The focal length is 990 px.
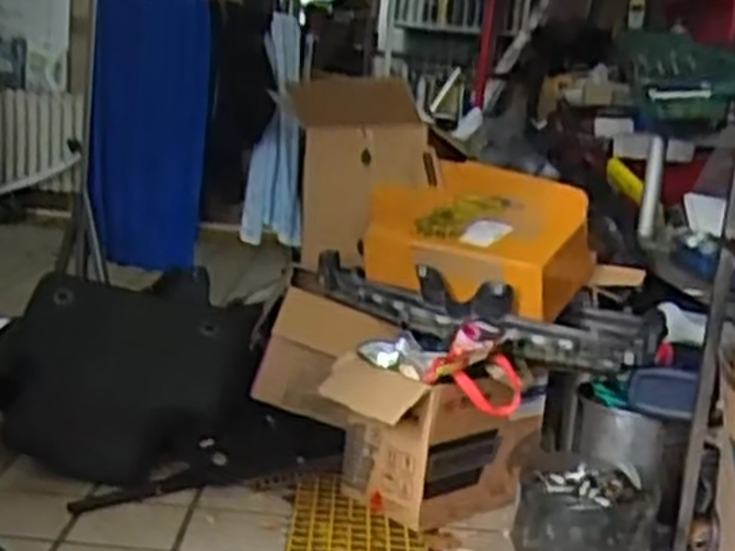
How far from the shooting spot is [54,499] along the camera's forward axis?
2.054m

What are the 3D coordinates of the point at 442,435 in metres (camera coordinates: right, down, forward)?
(0.155, 0.334, 2.037)

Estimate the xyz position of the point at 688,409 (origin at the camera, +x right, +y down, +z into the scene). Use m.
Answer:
(0.666, 0.281, 2.052)

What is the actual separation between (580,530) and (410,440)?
1.329ft

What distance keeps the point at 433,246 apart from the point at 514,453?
0.500 m

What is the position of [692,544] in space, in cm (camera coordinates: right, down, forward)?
(65.7, 54.6, 198.0)

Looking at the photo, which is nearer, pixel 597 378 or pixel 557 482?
pixel 557 482

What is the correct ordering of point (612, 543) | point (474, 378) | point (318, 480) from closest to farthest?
1. point (612, 543)
2. point (474, 378)
3. point (318, 480)

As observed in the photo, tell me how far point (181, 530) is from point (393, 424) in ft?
1.586

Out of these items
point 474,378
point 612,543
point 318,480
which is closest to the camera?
point 612,543

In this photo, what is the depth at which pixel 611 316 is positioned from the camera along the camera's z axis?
2.298 m

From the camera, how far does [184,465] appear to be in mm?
2259

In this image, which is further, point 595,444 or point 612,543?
point 595,444

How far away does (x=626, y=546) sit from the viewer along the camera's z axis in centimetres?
183.6

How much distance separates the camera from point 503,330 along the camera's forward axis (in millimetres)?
2108

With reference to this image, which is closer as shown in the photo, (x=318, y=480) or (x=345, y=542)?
(x=345, y=542)

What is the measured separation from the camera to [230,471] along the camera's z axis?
2.240m

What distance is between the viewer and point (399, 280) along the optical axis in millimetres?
2554

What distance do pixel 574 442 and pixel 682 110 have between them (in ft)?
2.688

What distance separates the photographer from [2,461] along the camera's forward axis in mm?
2171

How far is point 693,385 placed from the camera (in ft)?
6.682

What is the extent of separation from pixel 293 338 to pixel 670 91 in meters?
1.165

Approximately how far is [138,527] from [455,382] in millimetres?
709
